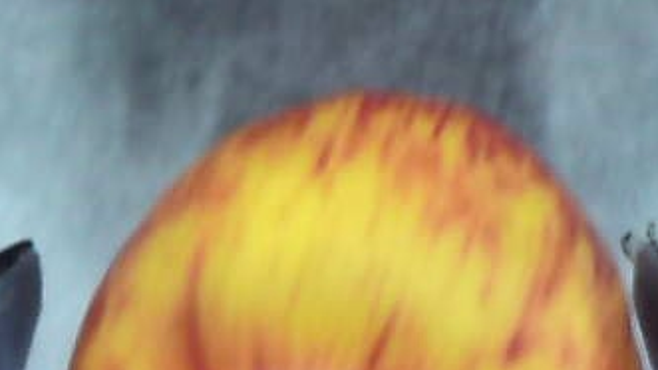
Where in the image can you see an apple? Answer: (352,333)
